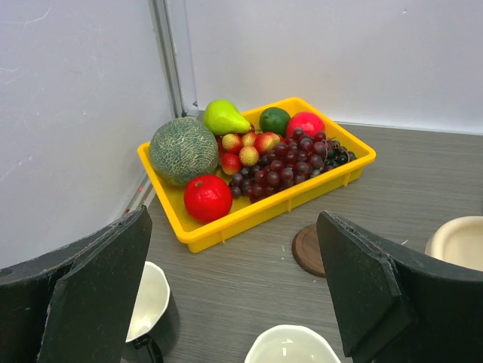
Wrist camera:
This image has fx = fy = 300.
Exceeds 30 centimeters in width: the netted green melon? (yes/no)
no
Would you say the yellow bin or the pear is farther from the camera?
the pear
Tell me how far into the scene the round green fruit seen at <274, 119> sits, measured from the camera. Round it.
59 centimeters
